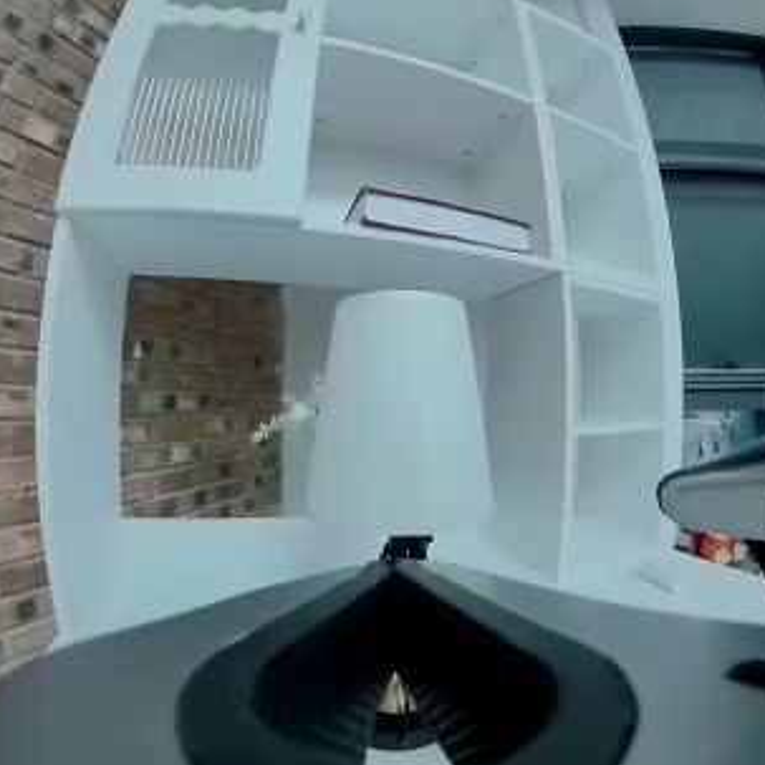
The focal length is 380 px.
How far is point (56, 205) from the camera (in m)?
0.334
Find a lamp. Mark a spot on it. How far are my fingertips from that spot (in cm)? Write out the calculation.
Where the fingertips would meet: pixel (410, 541), depth ≈ 11.0 cm
Lamp: pixel (392, 412), depth ≈ 25.1 cm
Forward = object depth - fingertip depth = 25.1 - 11.0 = 14.1 cm
Right of the fingertips ≈ -0.2 cm
Down from the fingertips ≈ -2.2 cm
Total distance = √(forward² + right² + down²) = √(14.1² + (-0.2)² + (-2.2)²) = 14.3 cm
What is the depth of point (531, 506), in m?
0.599
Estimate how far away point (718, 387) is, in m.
0.991
